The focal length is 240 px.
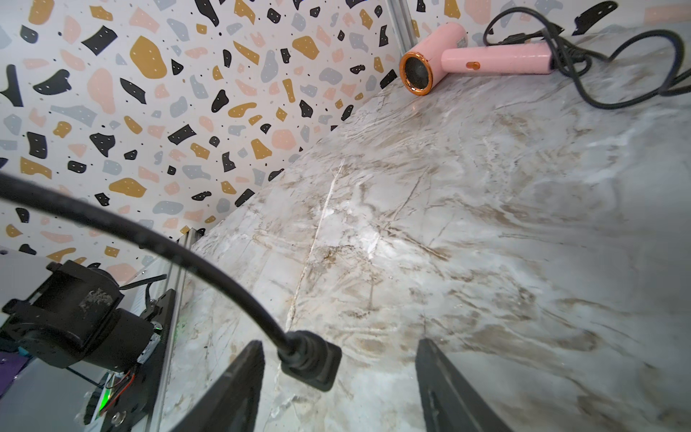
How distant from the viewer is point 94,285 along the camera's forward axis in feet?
0.95

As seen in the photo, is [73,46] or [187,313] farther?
[73,46]

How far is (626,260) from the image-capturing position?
0.16 m

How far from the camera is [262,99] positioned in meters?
0.58

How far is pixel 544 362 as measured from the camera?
145 mm

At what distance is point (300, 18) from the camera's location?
0.55 m

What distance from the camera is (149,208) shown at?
1.849 feet

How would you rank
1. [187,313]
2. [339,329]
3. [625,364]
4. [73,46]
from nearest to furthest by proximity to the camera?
[625,364]
[339,329]
[187,313]
[73,46]

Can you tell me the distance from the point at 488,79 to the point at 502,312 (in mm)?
360

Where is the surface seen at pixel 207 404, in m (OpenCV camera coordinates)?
(-0.035, 0.047, 0.064)

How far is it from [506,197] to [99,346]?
1.593ft

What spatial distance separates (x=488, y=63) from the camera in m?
0.36

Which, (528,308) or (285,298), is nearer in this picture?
(528,308)

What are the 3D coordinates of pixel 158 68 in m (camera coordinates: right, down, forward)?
(-0.365, -0.271, 0.484)

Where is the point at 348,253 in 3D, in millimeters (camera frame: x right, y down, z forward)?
(9, 42, 284)

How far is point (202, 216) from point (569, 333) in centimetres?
68.1

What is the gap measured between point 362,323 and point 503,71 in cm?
38.5

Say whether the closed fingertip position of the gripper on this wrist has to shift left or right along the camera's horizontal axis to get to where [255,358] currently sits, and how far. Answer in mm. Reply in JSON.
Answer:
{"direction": "left", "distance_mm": 31}

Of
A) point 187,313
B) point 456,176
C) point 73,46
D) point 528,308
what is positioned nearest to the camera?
point 528,308

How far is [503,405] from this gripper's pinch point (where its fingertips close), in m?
0.12

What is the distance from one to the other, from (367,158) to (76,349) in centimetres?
43.7

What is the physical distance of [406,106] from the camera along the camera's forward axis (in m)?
0.46

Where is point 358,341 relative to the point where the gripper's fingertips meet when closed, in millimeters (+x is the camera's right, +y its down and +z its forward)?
(15, 52, 115)

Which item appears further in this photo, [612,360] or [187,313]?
[187,313]

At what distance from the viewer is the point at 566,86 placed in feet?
0.95

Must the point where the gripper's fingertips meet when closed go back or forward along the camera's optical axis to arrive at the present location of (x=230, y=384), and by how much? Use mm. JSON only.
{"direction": "back", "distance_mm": 25}

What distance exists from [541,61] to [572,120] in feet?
0.36
